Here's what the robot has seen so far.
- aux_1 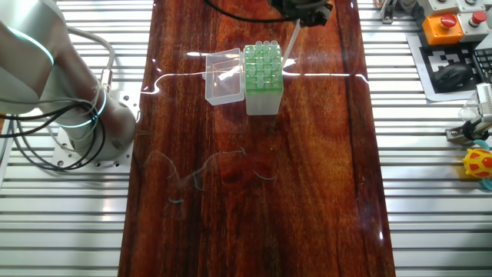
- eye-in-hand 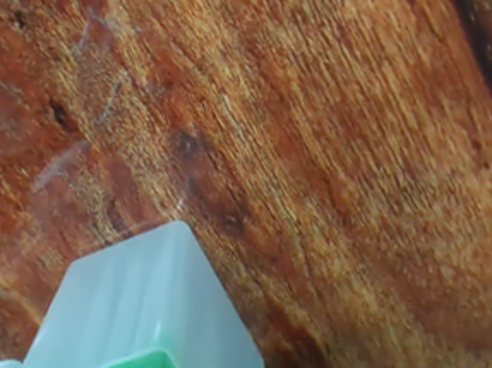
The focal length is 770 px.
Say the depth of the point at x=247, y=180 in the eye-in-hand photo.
about 0.439 m

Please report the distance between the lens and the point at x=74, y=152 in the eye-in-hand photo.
about 0.432 m

